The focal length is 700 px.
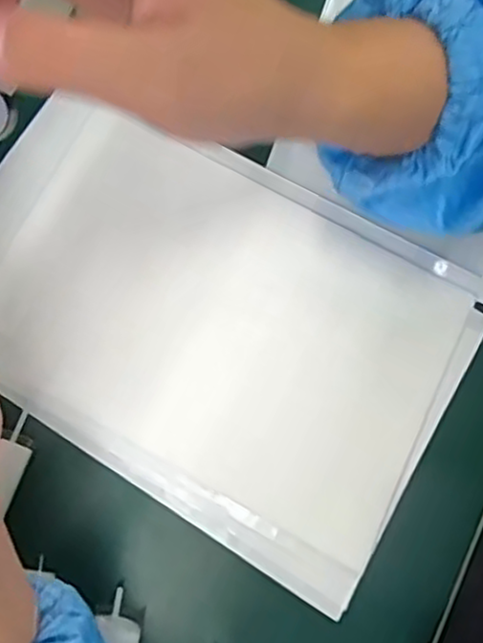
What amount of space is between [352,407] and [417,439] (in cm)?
3.2

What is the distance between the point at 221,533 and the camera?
1.049ft

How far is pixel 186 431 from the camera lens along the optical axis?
328 mm

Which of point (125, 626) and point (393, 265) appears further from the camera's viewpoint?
point (393, 265)

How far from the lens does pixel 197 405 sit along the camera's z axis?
0.331m

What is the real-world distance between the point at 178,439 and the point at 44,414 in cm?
6.1

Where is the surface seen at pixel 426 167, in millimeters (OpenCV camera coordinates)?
(73, -61, 272)

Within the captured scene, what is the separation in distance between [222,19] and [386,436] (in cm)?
20.3

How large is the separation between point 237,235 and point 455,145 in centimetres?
11.4

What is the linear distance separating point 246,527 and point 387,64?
0.202 m

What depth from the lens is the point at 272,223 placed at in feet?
1.111

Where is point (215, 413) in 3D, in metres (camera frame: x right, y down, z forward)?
(-0.012, 0.040, 0.331)

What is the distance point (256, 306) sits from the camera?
1.107 ft

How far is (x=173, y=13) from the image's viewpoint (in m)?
0.199

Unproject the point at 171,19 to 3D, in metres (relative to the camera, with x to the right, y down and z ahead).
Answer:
(-0.021, -0.092, 0.199)

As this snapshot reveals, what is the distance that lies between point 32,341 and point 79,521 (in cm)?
8.1

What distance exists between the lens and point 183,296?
1.101 ft

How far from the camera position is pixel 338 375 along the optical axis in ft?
1.099

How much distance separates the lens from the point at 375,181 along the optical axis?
0.944 ft
